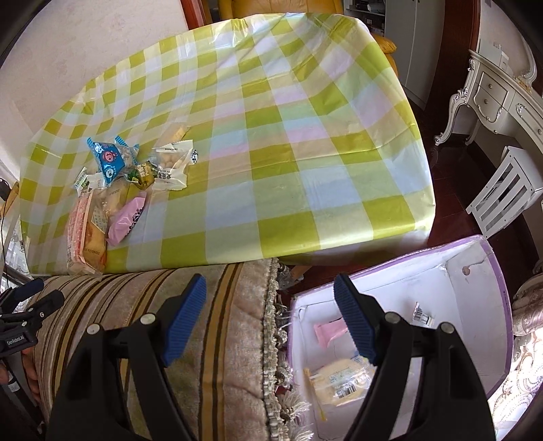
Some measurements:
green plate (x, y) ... can't see any green plate
the point at [395, 307] to the pink pack near [326, 332] dist ... 4.8 inches
sensor-to-point at [243, 111] distance ... 12.9 inches
